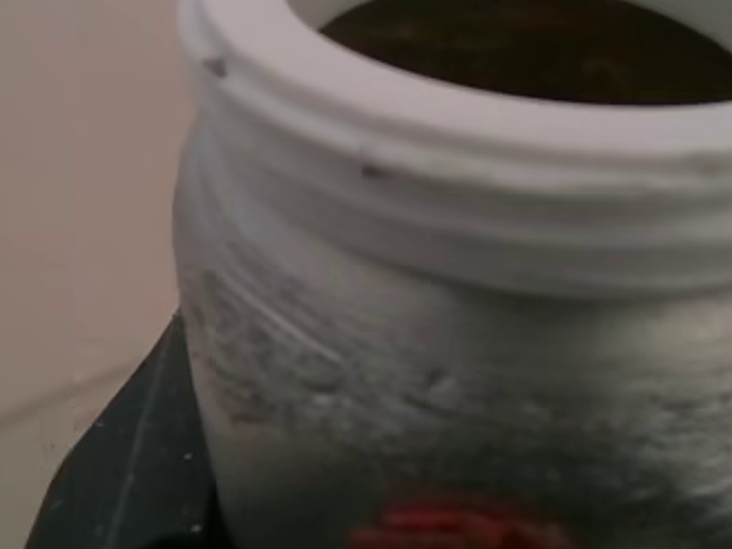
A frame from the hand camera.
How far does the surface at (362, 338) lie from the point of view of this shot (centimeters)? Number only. 5.4
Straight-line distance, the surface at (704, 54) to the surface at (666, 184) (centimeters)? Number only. 1.9
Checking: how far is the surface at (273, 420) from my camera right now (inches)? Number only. 2.2
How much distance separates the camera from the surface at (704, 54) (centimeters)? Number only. 6.4
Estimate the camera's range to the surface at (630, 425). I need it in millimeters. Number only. 54
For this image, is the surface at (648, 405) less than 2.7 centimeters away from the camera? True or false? False.
